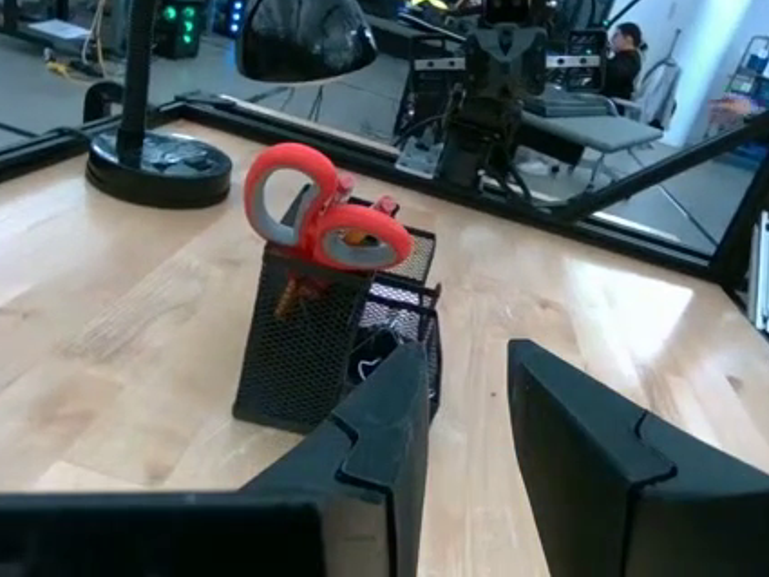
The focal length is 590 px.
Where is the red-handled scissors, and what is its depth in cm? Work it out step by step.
Location: (328, 217)
Edge pixels: (255, 161), (373, 268)
Size in the image = √((373 − 255)² + (268 − 161)²) = 159 px
Actual size ≈ 6.5 cm
Depth = focal length × actual size / size in the image = 590 × 6.5 / 159 = 24.1 cm
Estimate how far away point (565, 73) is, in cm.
55.4
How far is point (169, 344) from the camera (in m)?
0.353
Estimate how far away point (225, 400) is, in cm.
32.4
